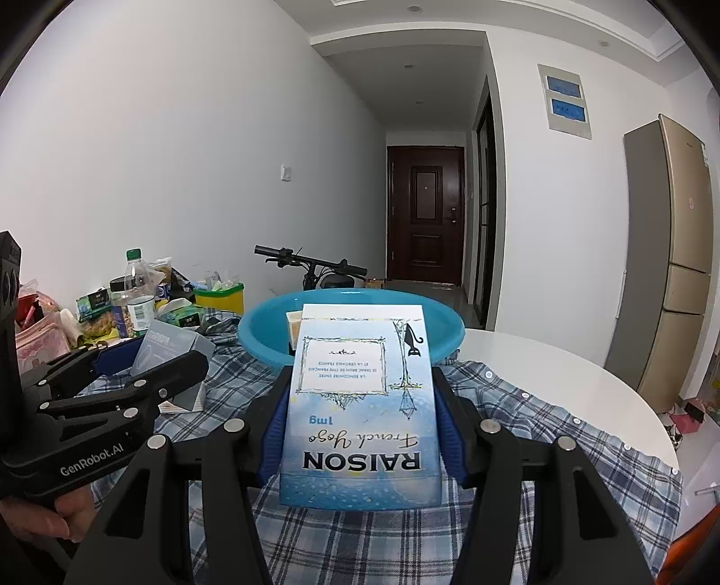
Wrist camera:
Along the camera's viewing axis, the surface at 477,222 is 307.1 cm out.
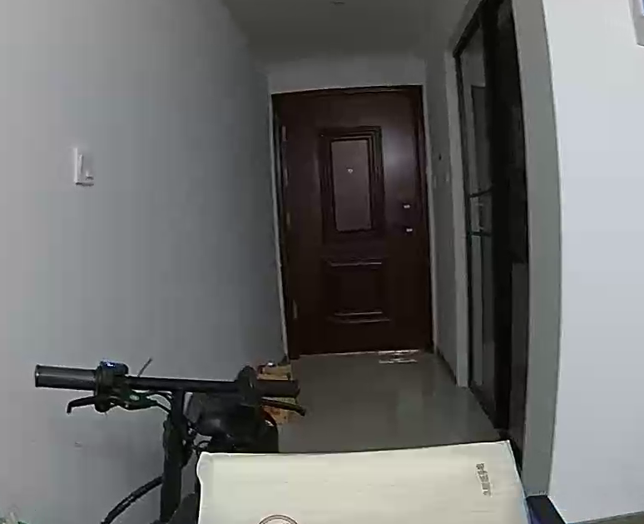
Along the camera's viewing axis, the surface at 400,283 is 414.6 cm out.
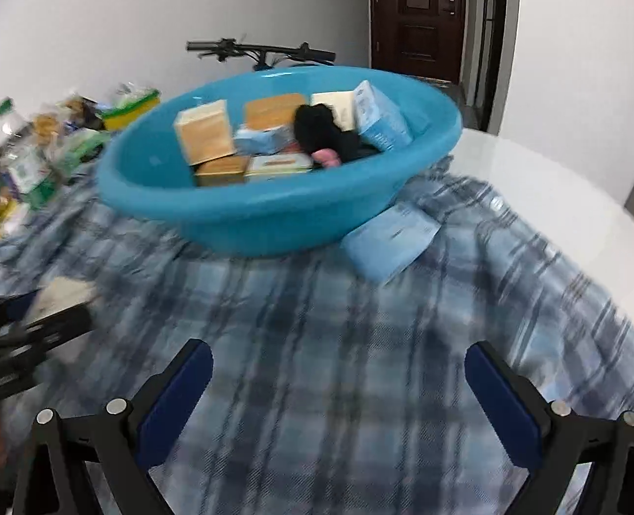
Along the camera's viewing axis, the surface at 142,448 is 5.6 cm out.
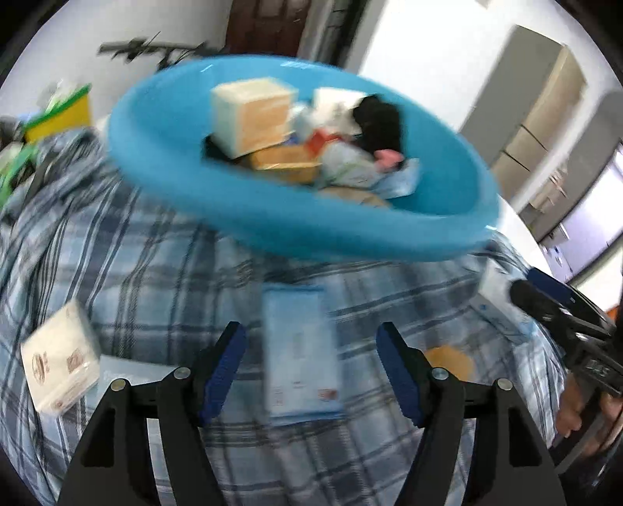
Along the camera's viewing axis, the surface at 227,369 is 8.5 cm out.
